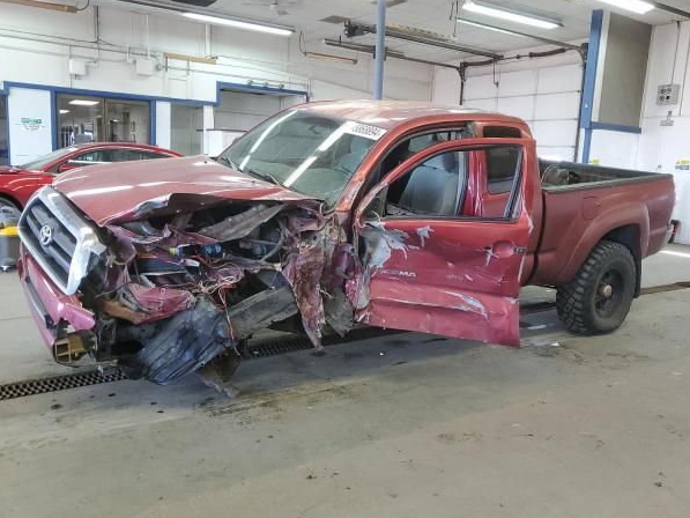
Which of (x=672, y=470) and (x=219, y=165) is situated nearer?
(x=672, y=470)

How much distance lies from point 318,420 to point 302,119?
7.53 ft

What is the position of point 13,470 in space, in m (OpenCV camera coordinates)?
(-1.54, 0.98, 2.68)

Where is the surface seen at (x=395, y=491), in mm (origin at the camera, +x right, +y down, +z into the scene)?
(235, 1074, 2637)

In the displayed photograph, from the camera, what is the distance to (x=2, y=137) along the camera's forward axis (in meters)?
11.9

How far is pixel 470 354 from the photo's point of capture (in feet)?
15.0

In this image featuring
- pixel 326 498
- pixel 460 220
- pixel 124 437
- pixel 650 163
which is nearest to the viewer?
pixel 326 498

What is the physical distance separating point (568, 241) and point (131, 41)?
11.7 m

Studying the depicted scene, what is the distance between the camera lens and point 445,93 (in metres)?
18.3

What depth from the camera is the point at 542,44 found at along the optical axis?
14813mm

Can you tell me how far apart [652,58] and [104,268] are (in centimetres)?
1292

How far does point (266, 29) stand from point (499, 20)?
5.30 meters

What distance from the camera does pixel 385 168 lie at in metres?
3.79

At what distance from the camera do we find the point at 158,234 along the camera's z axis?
286 centimetres

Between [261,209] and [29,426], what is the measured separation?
1698 millimetres

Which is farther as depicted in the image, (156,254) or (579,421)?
(579,421)

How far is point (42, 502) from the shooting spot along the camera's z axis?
2.46 metres

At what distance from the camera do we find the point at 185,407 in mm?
3393

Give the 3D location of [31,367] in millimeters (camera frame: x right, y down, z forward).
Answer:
(-2090, 721, 3843)

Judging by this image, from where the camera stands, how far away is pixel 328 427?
3226 mm

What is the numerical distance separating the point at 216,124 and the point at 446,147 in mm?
13157

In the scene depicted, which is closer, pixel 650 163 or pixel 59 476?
pixel 59 476

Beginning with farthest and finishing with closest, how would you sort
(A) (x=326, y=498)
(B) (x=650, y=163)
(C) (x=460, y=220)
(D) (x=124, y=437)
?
(B) (x=650, y=163) → (C) (x=460, y=220) → (D) (x=124, y=437) → (A) (x=326, y=498)
